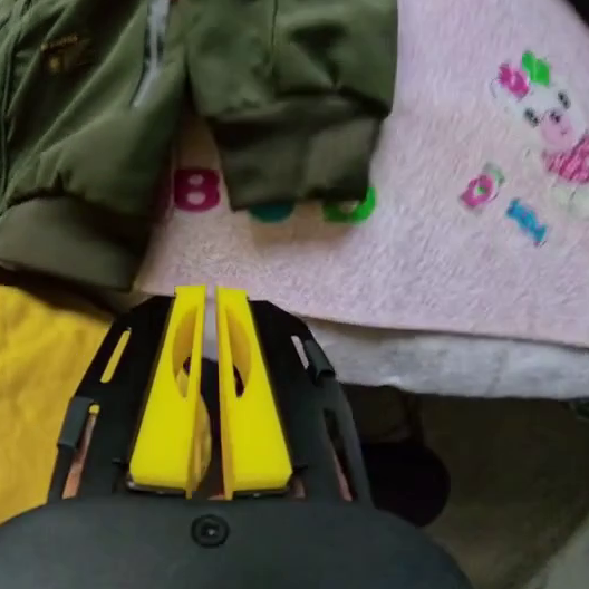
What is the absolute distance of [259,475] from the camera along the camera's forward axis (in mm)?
59

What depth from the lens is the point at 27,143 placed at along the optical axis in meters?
0.192

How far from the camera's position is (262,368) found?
8.4cm

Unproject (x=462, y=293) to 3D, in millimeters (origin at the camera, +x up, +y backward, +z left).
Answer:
(0, -217, -123)

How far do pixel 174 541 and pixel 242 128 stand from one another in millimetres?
200

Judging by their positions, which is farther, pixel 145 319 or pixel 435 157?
pixel 435 157

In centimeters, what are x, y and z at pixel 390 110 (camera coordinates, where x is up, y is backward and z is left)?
(11.7, -18.5, -7.0)

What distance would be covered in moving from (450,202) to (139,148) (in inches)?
8.23

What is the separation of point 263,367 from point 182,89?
0.180m

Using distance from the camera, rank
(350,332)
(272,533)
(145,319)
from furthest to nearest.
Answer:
(350,332) → (145,319) → (272,533)

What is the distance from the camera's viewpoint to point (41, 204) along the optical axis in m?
0.177

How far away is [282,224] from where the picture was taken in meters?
0.214

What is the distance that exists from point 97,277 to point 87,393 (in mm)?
169

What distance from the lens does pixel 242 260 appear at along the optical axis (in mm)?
220

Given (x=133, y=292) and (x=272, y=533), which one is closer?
(x=272, y=533)

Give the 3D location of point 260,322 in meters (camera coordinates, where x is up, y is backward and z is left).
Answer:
(-0.009, -0.100, 0.011)

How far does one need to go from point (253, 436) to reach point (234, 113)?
0.591ft

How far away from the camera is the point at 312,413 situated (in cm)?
7.6

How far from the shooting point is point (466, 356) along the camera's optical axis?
0.752 ft

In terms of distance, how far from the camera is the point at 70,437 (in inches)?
2.10

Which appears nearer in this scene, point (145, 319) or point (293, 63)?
point (145, 319)

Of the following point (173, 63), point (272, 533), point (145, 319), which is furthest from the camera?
point (173, 63)

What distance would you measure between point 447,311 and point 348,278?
0.079 metres
